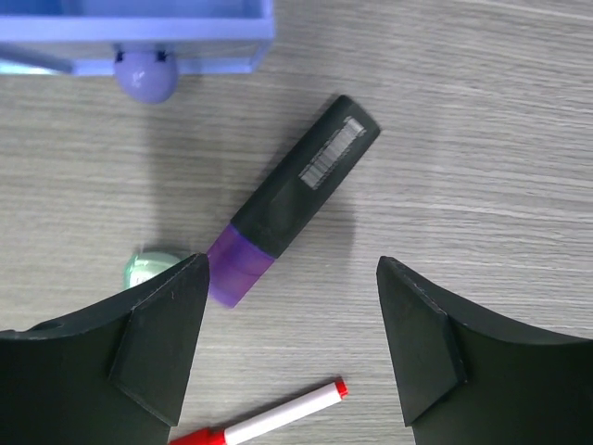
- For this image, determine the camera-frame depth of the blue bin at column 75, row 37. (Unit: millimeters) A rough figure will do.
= 76
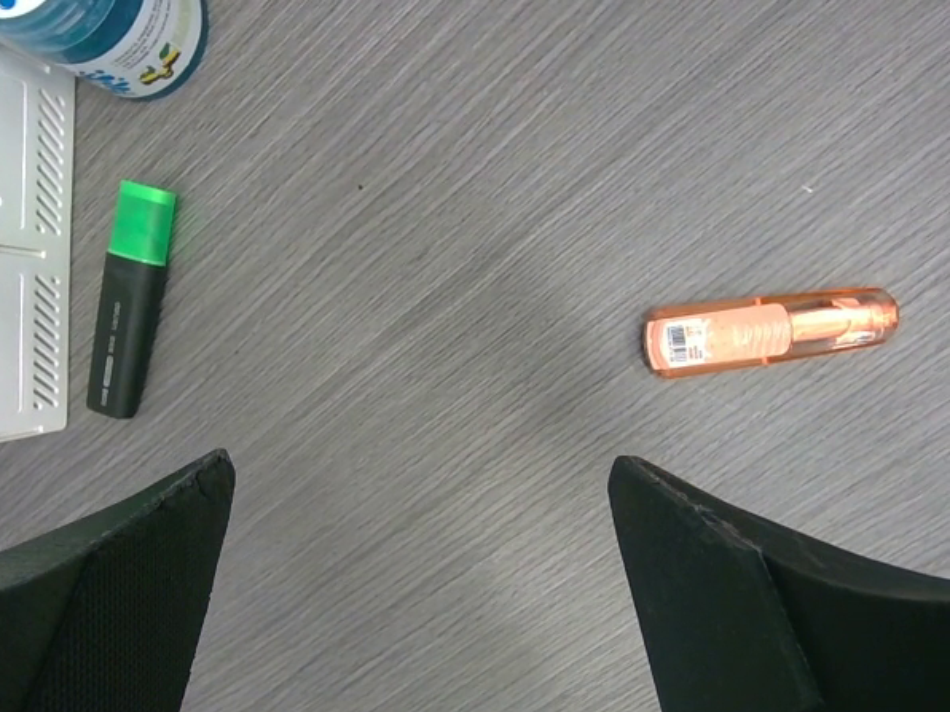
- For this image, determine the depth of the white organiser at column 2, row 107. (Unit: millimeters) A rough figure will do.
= 252
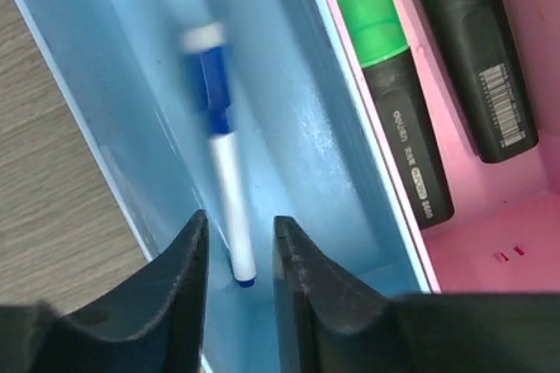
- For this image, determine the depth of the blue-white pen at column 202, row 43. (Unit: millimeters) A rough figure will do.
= 197
